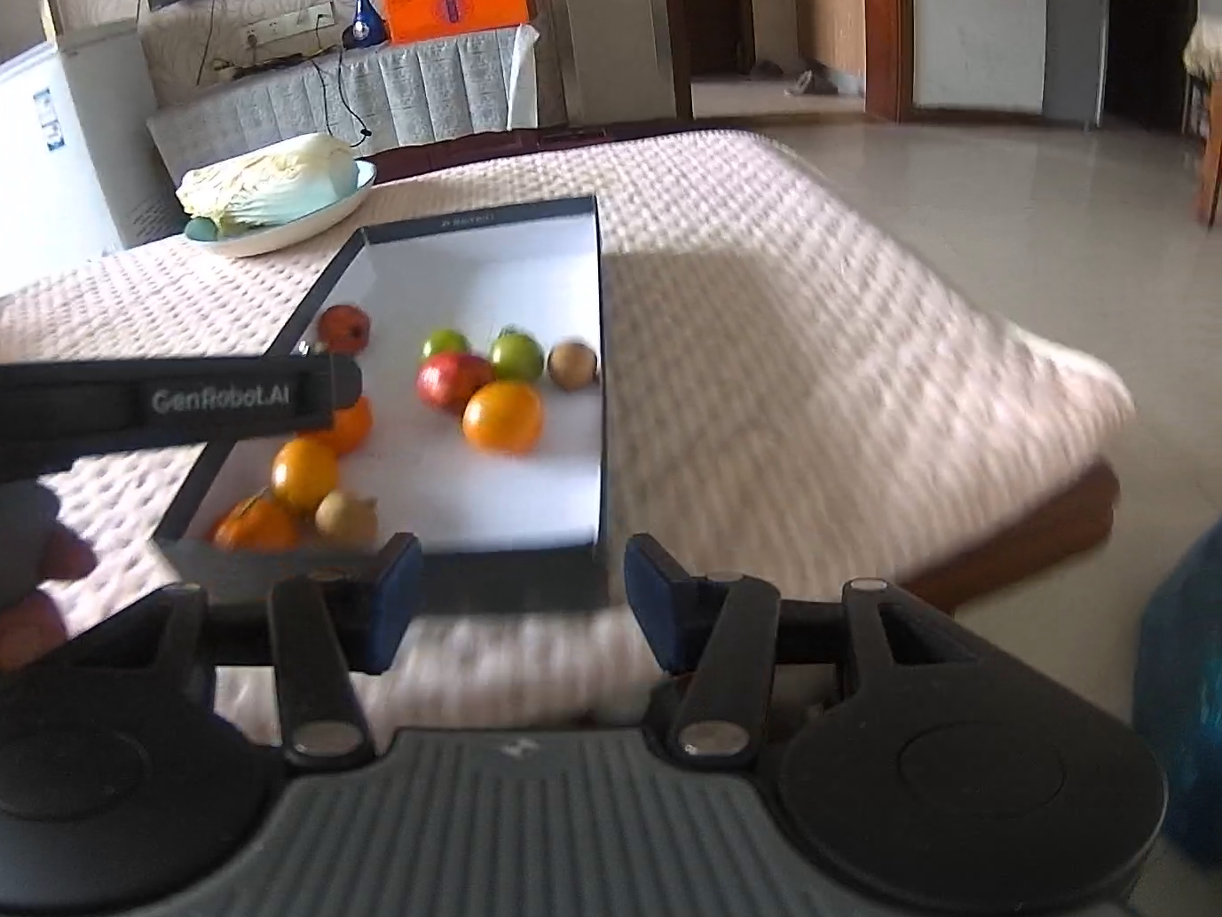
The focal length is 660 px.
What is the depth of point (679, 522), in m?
0.238
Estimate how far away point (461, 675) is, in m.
0.197
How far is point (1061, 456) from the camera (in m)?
0.210
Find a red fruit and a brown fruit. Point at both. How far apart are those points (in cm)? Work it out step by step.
Red fruit: pixel (450, 376), depth ~ 29.8 cm
Brown fruit: pixel (573, 360), depth ~ 30.6 cm
Gap across the image ~ 5.7 cm
Depth gap = 30.6 - 29.8 = 0.8 cm
Total distance = sqrt(gap across the image**2 + depth gap**2) = sqrt(5.7**2 + 0.8**2) = 5.8 cm
